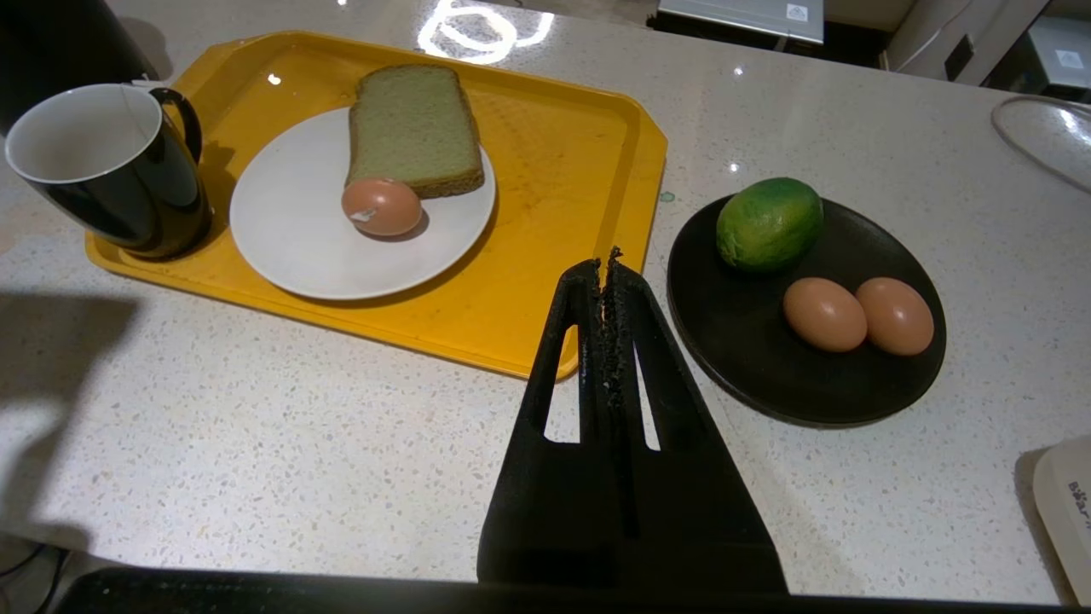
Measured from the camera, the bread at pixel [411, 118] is 45.5 centimetres away.
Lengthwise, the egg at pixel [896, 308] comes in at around 5.4 centimetres.
